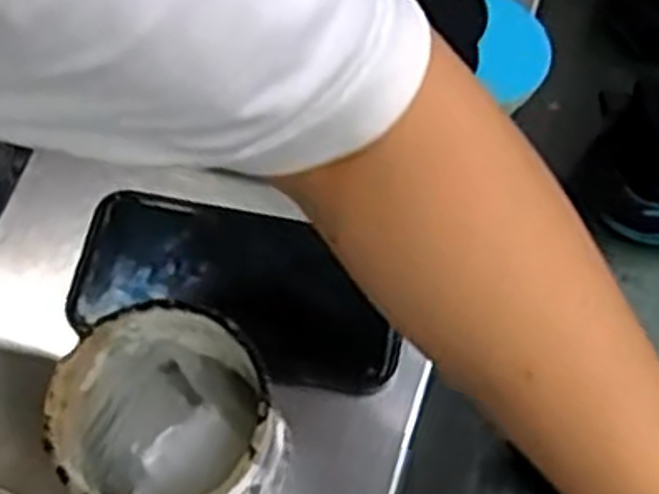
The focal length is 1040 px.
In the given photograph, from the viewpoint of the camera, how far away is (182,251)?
1.710 feet

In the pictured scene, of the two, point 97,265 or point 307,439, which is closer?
point 97,265

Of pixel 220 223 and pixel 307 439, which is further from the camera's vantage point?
pixel 307 439

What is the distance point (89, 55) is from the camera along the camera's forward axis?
9.23 inches

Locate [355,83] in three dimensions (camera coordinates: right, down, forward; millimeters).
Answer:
(7, -42, 268)

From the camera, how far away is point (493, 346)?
0.289 meters

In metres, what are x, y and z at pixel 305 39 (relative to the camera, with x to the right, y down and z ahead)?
(-0.006, -0.051, 0.252)

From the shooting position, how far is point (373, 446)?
63.1cm

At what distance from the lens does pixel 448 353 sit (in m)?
0.303

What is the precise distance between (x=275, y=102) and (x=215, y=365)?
21.5 centimetres

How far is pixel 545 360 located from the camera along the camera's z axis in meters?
0.283

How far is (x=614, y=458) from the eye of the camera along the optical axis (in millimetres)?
284

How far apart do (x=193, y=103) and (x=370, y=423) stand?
0.407m

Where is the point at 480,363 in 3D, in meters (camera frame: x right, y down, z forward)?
(0.043, 0.033, 0.296)

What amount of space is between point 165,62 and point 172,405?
0.214 meters

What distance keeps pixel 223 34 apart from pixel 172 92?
19mm

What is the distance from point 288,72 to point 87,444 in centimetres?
23.2

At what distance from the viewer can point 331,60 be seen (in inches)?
10.20

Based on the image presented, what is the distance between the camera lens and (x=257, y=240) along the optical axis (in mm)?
519

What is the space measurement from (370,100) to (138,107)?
0.193 feet
